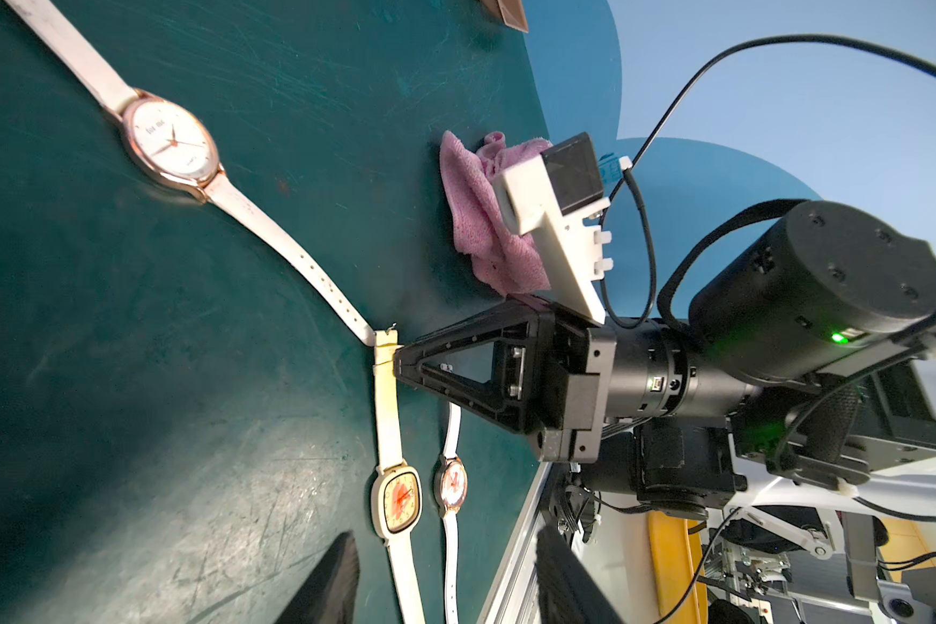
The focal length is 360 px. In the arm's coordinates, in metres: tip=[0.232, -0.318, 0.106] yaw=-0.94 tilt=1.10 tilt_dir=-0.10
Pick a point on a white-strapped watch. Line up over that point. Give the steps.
White-strapped watch: at (167, 139)
Where the gripper would land: (268, 498)
Gap right in the picture ≈ -0.059 m
Gap up in the picture ≈ 0.121 m
Picture right, in the arm's axes = (cos(yaw), sin(yaw)) = (cos(-0.94), sin(-0.94)) = (0.590, -0.808)
Picture up, in the arm's axes = (-sin(yaw), cos(yaw)) = (0.808, 0.590)
Move = gap right × picture right + gap up × picture up = -0.059 × (0.590, -0.808) + 0.121 × (0.808, 0.590) = (0.063, 0.119) m
Target = tip + move = (0.232, -0.318) + (0.063, 0.119) = (0.295, -0.199) m
Length of the move = √(0.063² + 0.119²) = 0.135 m
Already lined up (within 0.02 m)? 0.135 ≥ 0.02, so no
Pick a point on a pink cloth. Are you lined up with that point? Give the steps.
Pink cloth: at (506, 260)
Where the gripper would land: (268, 498)
Gap right in the picture ≈ 0.156 m
Gap up in the picture ≈ 0.149 m
Picture right, in the arm's axes = (cos(yaw), sin(yaw)) = (cos(-0.94), sin(-0.94)) = (0.590, -0.808)
Picture up, in the arm's axes = (-sin(yaw), cos(yaw)) = (0.808, 0.590)
Move = gap right × picture right + gap up × picture up = 0.156 × (0.590, -0.808) + 0.149 × (0.808, 0.590) = (0.212, -0.038) m
Target = tip + move = (0.232, -0.318) + (0.212, -0.038) = (0.444, -0.356) m
Length of the move = √(0.212² + (-0.038)²) = 0.215 m
Lined up (within 0.02 m)? 0.215 ≥ 0.02, so no
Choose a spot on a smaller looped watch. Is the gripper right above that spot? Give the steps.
Smaller looped watch: at (449, 482)
Where the gripper would land: (268, 498)
Gap right in the picture ≈ 0.118 m
Gap up in the picture ≈ -0.005 m (as if seen from straight overhead; perspective puts the point's pixel above the landing spot)
Picture right, in the arm's axes = (cos(yaw), sin(yaw)) = (cos(-0.94), sin(-0.94)) = (0.590, -0.808)
Picture up, in the arm's axes = (-sin(yaw), cos(yaw)) = (0.808, 0.590)
Move = gap right × picture right + gap up × picture up = 0.118 × (0.590, -0.808) + (-0.005) × (0.808, 0.590) = (0.066, -0.098) m
Target = tip + move = (0.232, -0.318) + (0.066, -0.098) = (0.298, -0.416) m
Length of the move = √(0.066² + (-0.098)²) = 0.118 m
Lined up (within 0.02 m)? 0.118 ≥ 0.02, so no
